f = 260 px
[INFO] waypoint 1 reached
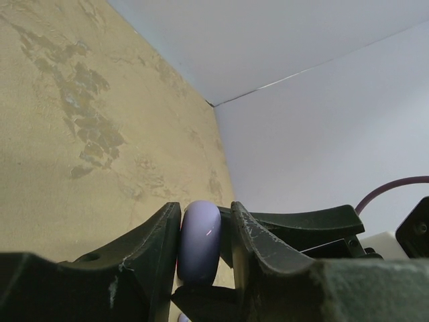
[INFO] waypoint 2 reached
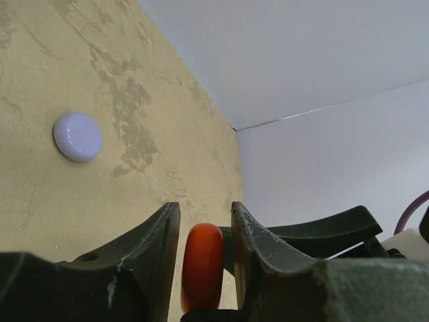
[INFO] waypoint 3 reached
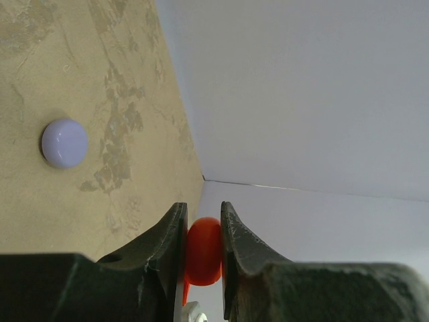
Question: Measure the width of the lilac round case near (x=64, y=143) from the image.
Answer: That'd be about 45 mm.

